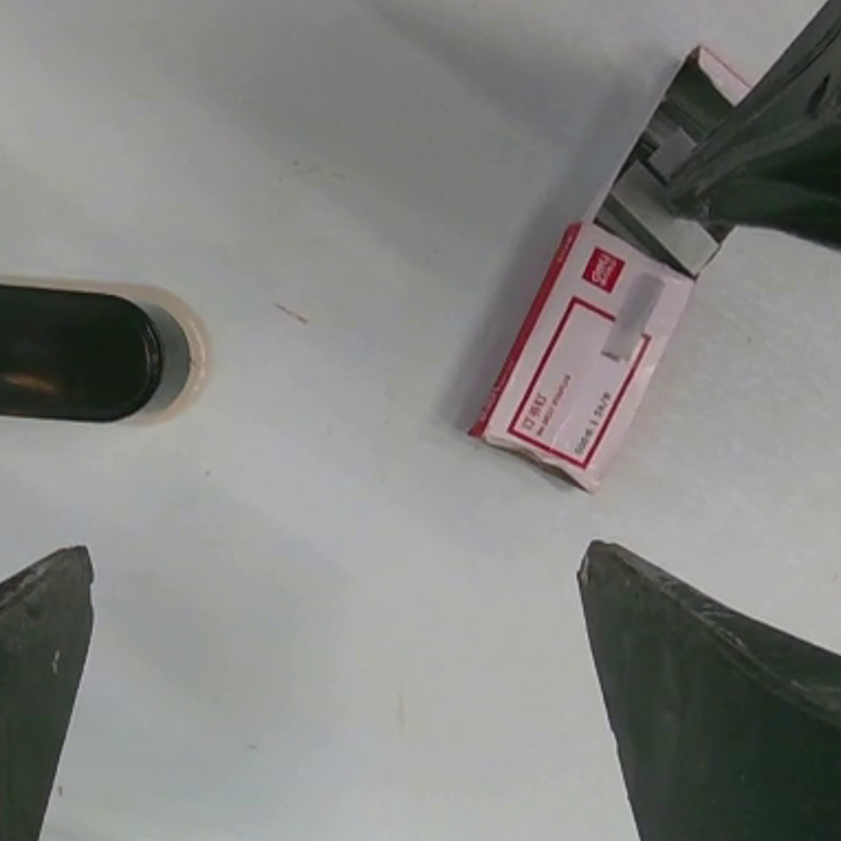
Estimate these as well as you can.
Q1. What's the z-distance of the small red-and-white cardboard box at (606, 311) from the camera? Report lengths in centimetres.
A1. 24.3 cm

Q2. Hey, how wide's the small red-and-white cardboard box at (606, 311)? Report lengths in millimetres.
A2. 41 mm

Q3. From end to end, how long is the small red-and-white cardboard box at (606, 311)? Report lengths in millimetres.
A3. 65 mm

